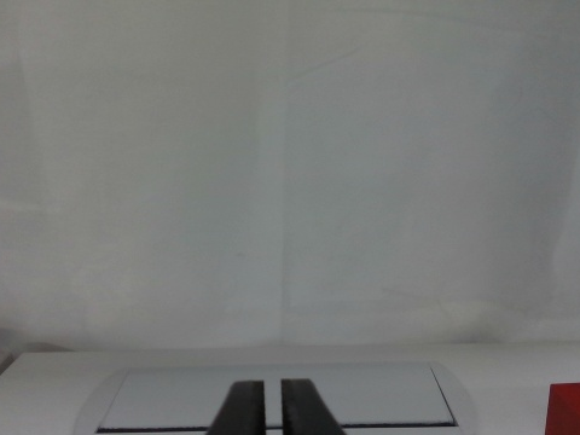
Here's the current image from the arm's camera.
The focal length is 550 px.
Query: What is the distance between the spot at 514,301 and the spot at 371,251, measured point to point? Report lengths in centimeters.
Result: 15.8 cm
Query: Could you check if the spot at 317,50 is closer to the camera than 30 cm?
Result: no
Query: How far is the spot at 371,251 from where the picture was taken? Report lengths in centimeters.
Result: 54.1 cm
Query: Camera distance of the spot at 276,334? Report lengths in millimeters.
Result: 570 mm
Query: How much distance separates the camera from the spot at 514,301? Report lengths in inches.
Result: 22.0 in
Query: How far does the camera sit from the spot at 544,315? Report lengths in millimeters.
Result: 564 mm
